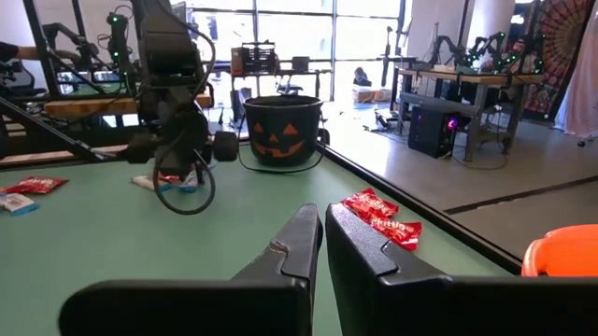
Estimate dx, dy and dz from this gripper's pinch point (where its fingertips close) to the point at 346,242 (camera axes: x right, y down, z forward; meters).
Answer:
(0.002, 0.000, -0.029)

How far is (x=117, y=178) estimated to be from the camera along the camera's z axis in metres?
0.57

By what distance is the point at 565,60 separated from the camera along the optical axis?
367.5 centimetres

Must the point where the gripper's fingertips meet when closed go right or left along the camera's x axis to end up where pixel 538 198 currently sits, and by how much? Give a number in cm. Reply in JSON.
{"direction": "right", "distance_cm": 189.4}

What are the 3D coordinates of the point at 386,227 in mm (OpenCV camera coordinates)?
(111, 73, 386)

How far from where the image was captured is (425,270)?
0.06 metres

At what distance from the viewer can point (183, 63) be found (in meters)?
0.41

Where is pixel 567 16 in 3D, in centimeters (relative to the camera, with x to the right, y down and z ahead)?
(315.1, -179.5, 355.0)

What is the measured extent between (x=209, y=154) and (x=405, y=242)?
352 millimetres

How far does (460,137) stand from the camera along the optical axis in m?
3.34

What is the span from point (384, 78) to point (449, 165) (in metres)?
1.83

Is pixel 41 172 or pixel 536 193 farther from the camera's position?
pixel 536 193

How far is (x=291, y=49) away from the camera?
13.046ft

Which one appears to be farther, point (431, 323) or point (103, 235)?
point (103, 235)

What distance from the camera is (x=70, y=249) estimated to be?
0.37 metres

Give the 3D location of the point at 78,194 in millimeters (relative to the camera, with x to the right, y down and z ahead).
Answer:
(-366, 42, 503)

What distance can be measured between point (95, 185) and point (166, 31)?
313 millimetres

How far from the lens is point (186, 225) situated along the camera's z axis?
1.408 ft

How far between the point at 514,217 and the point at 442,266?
221.9cm

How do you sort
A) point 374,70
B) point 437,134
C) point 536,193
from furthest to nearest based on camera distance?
point 374,70
point 437,134
point 536,193

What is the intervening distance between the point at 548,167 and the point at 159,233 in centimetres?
368.8

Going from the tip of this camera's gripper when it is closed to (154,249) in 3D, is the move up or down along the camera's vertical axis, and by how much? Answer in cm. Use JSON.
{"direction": "down", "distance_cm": 8.1}

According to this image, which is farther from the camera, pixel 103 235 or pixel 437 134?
pixel 437 134

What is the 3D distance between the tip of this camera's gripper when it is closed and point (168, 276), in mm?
290

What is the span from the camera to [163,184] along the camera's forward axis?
547mm

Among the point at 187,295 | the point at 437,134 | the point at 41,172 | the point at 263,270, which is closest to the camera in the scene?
the point at 187,295

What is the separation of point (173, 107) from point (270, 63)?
296.1 cm
